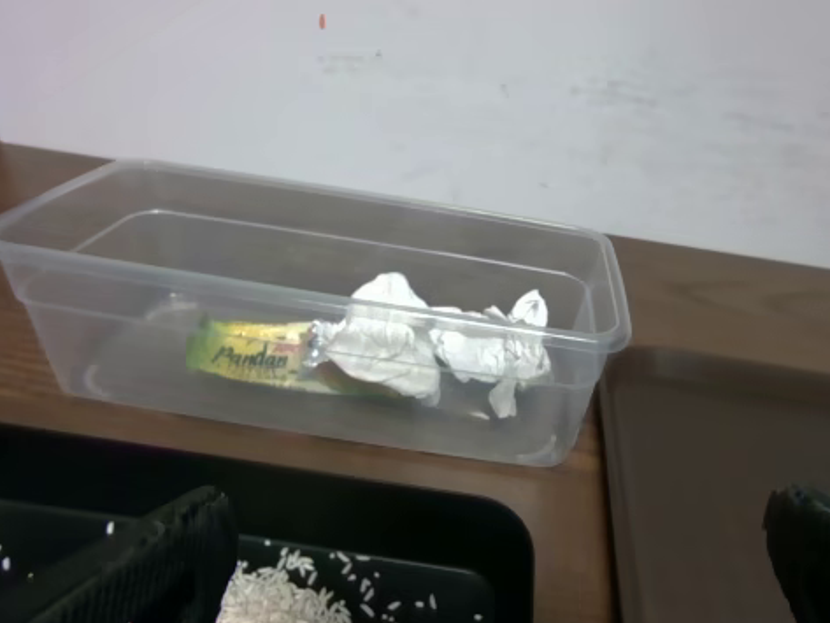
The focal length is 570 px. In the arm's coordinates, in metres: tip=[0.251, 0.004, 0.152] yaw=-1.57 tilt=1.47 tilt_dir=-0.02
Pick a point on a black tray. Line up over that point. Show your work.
Black tray: at (32, 488)
Going straight down, the gripper lands: below the picture
Gap right in the picture ≈ -0.189 m
Gap up in the picture ≈ 0.111 m
Picture right, in the arm's axes = (cos(yaw), sin(yaw)) = (cos(-1.57), sin(-1.57)) = (0.001, -1.000)
Picture up, in the arm's axes = (-sin(yaw), cos(yaw)) = (1.000, 0.001)
Move = gap right × picture right + gap up × picture up = -0.189 × (0.001, -1.000) + 0.111 × (1.000, 0.001) = (0.111, 0.189) m
New position = tip + move = (0.251, 0.004) + (0.111, 0.189) = (0.362, 0.193) m
Distance to move = √(0.111² + 0.189²) = 0.219 m
Already lined up (within 0.02 m)? 0.219 ≥ 0.02, so no
